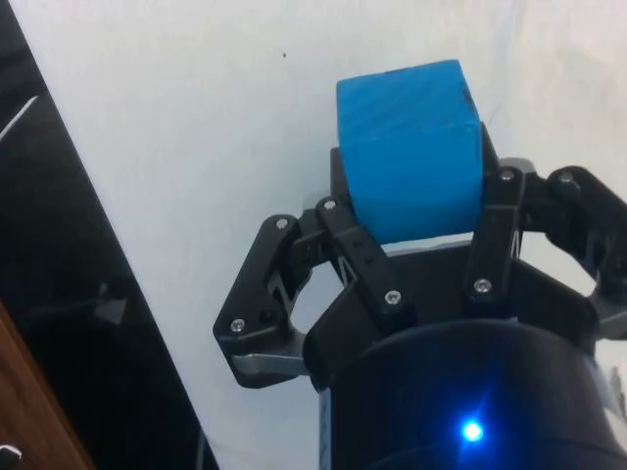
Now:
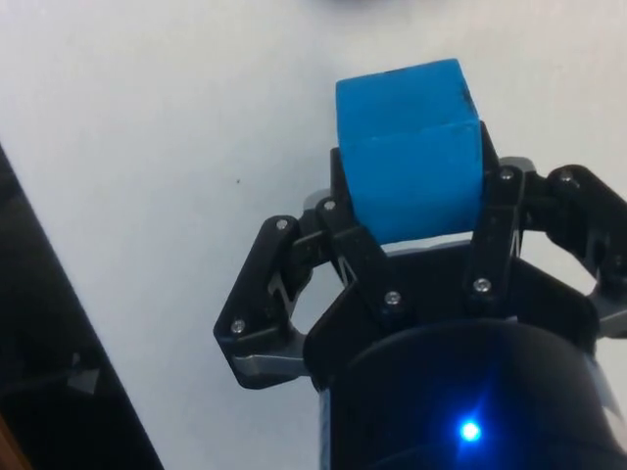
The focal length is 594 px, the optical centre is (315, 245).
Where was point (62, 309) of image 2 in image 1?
[93, 236]
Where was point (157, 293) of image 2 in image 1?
[189, 194]
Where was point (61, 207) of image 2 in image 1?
[86, 83]
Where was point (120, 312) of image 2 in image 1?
[148, 215]
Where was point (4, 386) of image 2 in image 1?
[32, 309]
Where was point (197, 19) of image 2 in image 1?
out of view
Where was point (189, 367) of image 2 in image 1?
[220, 283]
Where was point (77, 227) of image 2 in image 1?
[104, 109]
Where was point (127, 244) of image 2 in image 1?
[159, 133]
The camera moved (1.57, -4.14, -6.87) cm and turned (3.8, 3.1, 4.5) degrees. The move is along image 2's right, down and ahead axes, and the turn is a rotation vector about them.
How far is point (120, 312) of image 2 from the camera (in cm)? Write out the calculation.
Same point in image 1: (148, 215)
Lens distortion: small
Without the rotation = (148, 215) rotated by (-3.8, -3.1, -4.5) degrees = (113, 269)
Shift in y = 269 − 312 = -43 px
Pixels from centre = 269 − 245 = 24 px
Depth = (focal length × move down − pixels from centre × move ahead) / shift = (594 × (-4.14) − 24 × (-6.87)) / (-43) = (-2459.16 − (-164.88)) / (-43) = -2294.28 / (-43) = 53.4 cm
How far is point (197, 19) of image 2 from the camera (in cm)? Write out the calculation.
Same point in image 1: out of view, so can't triangulate
Estimated depth ≈ 40.5 cm
